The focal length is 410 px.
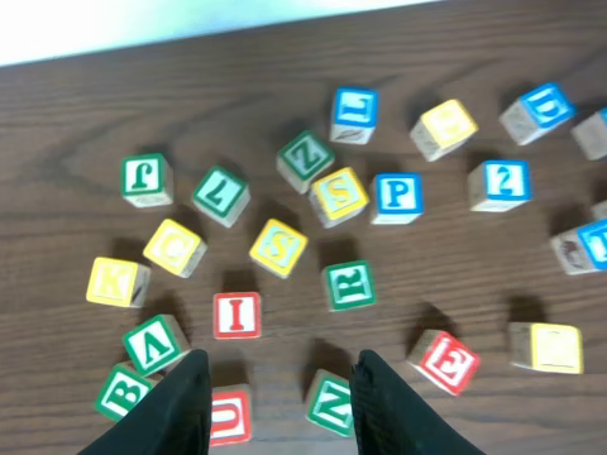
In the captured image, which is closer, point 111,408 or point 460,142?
point 111,408

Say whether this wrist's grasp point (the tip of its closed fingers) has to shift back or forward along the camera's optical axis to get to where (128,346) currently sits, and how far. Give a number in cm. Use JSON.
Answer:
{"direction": "forward", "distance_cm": 16.5}

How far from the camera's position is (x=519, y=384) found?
0.978 feet

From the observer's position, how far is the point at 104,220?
0.31m

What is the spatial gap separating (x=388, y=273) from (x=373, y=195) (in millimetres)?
60

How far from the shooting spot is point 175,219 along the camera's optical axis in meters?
0.31

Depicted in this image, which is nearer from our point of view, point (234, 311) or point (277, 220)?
point (234, 311)

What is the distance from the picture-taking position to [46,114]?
1.067ft

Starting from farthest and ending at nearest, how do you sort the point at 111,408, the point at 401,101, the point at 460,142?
the point at 401,101, the point at 460,142, the point at 111,408

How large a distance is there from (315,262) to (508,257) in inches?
5.75

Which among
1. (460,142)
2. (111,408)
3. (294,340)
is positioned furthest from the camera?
(460,142)

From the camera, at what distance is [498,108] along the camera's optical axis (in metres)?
0.34

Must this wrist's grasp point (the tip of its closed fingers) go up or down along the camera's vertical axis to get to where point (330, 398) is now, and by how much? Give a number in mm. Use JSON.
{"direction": "down", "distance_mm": 74}

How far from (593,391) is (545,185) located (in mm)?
153

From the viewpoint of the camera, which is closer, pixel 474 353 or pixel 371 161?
pixel 474 353

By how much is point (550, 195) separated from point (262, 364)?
0.26 meters

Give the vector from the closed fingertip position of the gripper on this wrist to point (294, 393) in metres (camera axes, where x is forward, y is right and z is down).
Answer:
(0.193, 0.000, 0.083)

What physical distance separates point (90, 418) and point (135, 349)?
70 millimetres

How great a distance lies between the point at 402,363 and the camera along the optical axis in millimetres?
297

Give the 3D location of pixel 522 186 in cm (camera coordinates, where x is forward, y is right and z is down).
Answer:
(29.8, 15.4, -2.9)

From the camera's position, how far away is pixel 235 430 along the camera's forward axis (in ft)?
0.83

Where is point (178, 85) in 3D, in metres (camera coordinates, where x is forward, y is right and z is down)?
(0.336, -0.104, -0.119)

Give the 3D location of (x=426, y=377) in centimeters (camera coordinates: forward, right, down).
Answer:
(29.6, 8.7, 10.6)

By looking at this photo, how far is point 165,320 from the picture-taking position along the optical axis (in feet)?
0.88

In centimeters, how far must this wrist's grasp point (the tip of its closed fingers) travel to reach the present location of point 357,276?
18.9

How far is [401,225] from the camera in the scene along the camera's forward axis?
31.9 cm

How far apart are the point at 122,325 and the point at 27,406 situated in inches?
3.35
